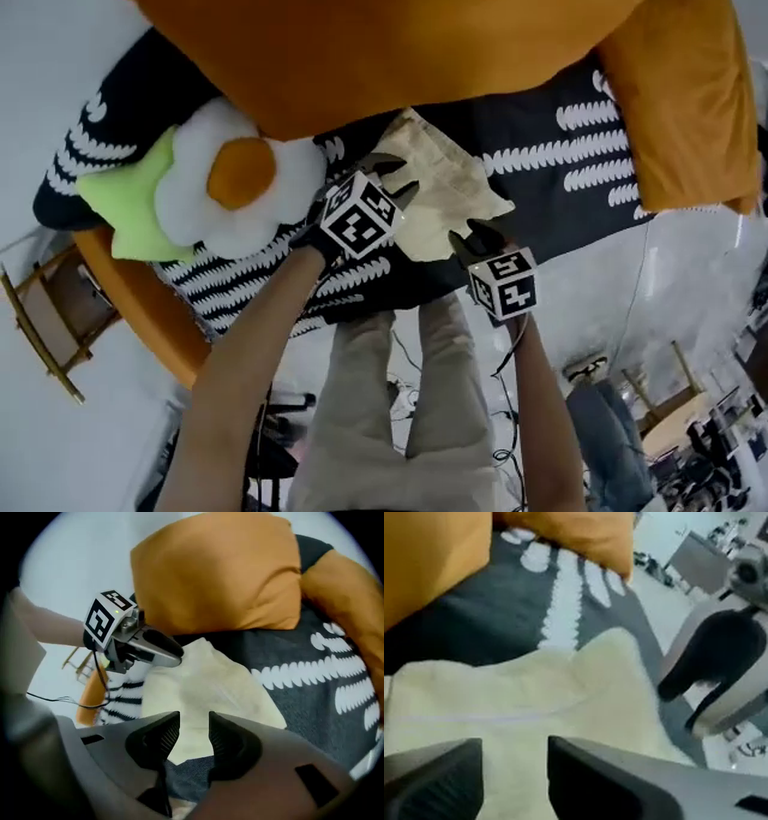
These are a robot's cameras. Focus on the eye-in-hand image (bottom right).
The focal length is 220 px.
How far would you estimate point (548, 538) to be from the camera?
456 mm

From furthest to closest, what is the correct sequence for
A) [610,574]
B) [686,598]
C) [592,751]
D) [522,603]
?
[686,598] → [610,574] → [522,603] → [592,751]

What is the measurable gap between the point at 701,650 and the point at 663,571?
3.072m

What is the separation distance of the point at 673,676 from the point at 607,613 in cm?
20.1

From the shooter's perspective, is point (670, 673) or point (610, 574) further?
point (610, 574)

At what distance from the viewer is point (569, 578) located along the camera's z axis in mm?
375

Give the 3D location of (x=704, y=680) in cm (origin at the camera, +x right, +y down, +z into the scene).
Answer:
(11.9, 1.5, 20.6)

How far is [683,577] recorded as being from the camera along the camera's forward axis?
124.89 inches

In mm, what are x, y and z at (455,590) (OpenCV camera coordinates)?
(-138, -87, 220)

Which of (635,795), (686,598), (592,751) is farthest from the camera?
(686,598)

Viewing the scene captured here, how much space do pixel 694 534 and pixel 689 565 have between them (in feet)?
1.744

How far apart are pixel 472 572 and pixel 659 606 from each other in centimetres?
203.3

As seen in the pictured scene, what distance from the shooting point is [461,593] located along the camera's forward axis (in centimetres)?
22.3

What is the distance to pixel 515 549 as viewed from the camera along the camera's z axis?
1.174 feet

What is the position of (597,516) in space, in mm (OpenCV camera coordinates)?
(67, -346, 465)

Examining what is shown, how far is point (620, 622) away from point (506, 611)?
20.2cm

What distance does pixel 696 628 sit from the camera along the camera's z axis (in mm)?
190

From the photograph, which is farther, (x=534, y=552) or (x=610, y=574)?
(x=610, y=574)

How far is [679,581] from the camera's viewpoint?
3271 mm

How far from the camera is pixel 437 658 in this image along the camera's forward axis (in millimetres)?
167

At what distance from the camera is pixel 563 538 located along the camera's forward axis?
0.456 meters

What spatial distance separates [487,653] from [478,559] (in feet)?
0.462

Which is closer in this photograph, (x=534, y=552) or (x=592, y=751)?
(x=592, y=751)
